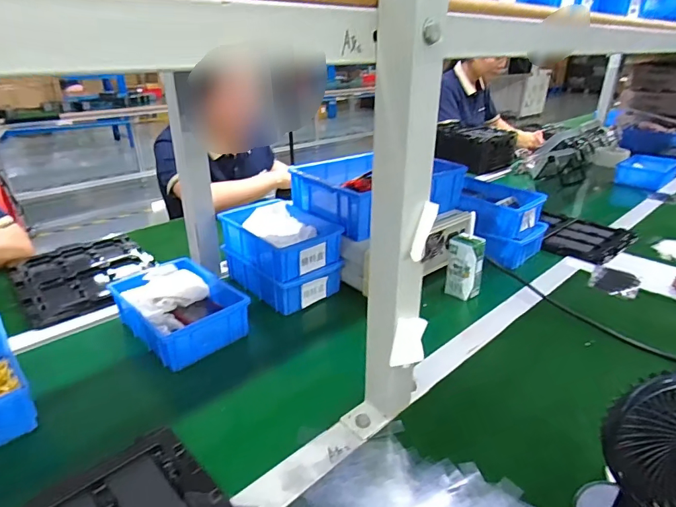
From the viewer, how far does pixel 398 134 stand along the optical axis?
1.216 ft

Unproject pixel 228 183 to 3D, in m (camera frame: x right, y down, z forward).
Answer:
(-0.304, -0.194, 1.203)

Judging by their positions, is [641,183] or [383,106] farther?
[641,183]

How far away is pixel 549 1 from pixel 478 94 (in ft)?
5.020

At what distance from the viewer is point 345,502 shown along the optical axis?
41.4 cm

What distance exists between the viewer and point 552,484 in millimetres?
432

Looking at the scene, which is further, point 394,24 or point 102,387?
point 102,387

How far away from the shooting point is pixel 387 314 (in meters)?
0.454

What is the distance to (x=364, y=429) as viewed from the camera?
0.492 metres

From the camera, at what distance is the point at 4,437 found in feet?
1.557

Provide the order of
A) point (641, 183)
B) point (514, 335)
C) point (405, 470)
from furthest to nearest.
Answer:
point (641, 183) → point (514, 335) → point (405, 470)

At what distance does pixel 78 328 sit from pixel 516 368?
65.5 cm

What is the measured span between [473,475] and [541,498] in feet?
0.212

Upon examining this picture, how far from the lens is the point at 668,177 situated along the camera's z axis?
4.732 feet

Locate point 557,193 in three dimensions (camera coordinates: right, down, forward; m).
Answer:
(0.761, -0.208, 1.502)

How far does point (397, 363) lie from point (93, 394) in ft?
1.351

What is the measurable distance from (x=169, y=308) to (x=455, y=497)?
0.451 meters

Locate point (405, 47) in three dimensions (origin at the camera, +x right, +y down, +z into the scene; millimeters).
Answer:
(53, -162, 342)

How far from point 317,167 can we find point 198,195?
0.248m

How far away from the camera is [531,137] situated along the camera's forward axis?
6.249ft

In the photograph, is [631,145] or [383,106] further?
[631,145]

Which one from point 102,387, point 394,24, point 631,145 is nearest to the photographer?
point 394,24

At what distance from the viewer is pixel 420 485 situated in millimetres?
431
